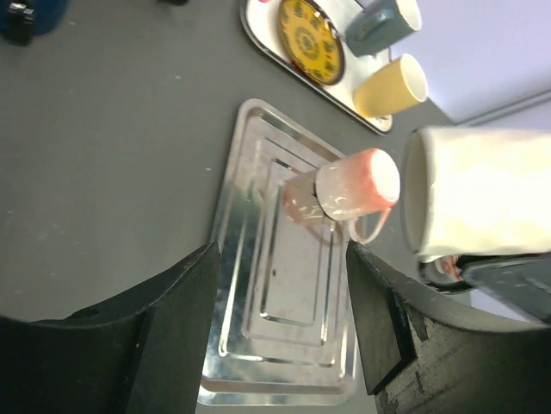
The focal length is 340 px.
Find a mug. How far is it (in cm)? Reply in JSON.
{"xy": [477, 198], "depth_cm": 19.2}
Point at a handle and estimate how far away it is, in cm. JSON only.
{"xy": [353, 230], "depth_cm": 50.4}
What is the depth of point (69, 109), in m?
0.291
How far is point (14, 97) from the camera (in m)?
0.265
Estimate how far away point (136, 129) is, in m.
0.327
